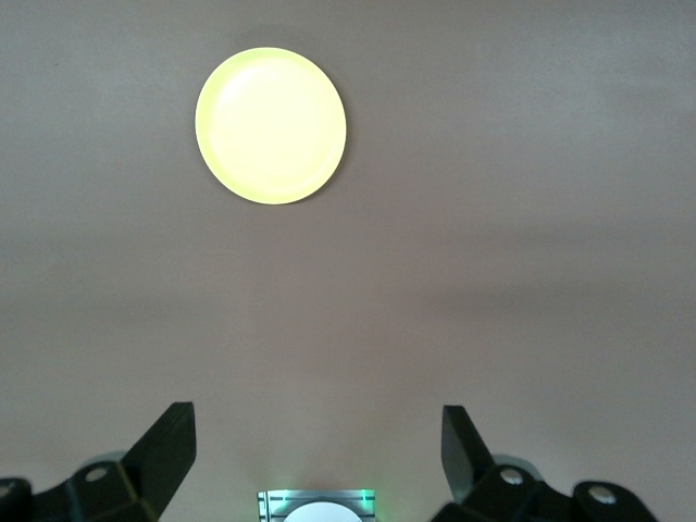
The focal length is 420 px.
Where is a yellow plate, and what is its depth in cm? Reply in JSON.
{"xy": [270, 124], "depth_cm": 52.7}
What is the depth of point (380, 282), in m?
0.59
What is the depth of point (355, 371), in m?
0.63
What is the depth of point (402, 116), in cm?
53.0
